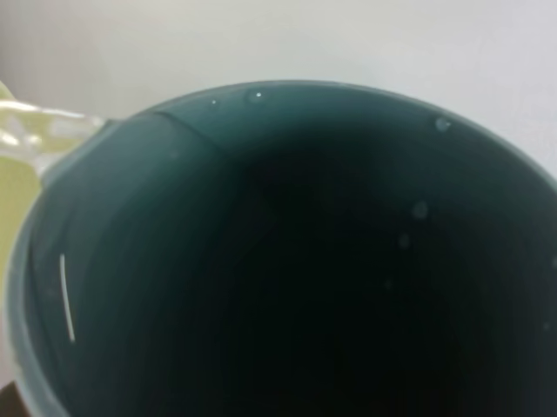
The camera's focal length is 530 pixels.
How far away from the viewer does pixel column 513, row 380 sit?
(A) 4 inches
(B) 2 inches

A

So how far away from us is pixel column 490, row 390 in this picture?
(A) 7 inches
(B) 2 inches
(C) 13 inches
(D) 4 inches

D

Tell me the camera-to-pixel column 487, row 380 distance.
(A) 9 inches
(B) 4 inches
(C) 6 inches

B

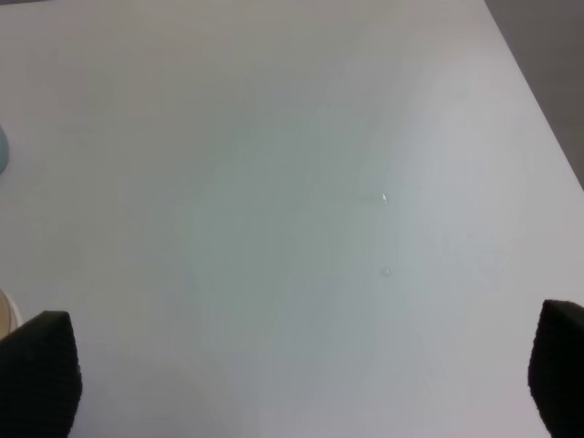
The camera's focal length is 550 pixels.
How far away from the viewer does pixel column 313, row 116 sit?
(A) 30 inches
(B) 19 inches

B

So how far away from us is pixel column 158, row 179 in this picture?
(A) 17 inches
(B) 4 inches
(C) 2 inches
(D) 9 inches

A

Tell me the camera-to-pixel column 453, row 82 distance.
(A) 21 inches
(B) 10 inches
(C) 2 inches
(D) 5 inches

A

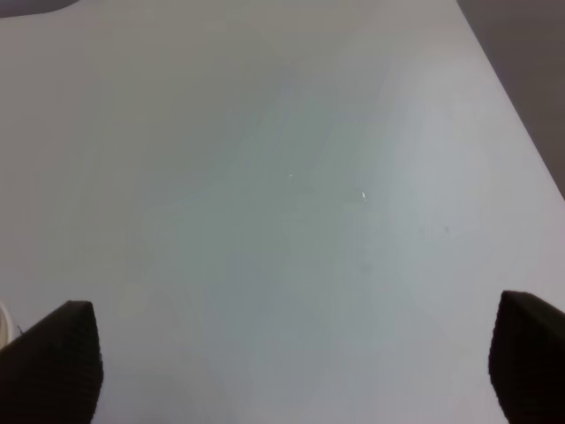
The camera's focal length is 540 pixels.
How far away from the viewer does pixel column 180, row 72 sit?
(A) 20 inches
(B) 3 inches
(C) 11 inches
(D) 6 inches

A

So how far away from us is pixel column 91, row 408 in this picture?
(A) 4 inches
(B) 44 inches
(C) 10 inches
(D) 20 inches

A

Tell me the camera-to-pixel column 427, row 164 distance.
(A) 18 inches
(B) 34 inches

A

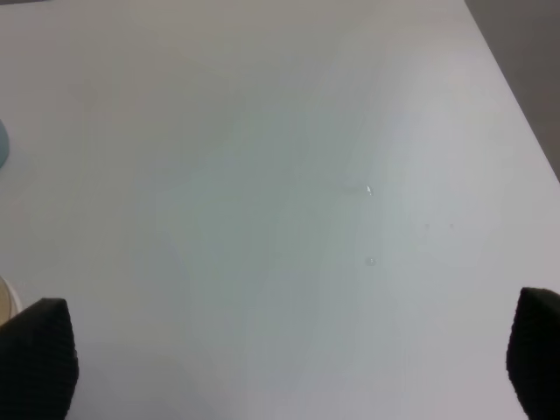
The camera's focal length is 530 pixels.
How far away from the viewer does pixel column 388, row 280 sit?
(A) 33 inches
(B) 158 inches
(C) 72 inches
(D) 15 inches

D

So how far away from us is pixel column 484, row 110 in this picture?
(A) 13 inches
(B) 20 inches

B

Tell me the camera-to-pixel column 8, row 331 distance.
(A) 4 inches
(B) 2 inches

A

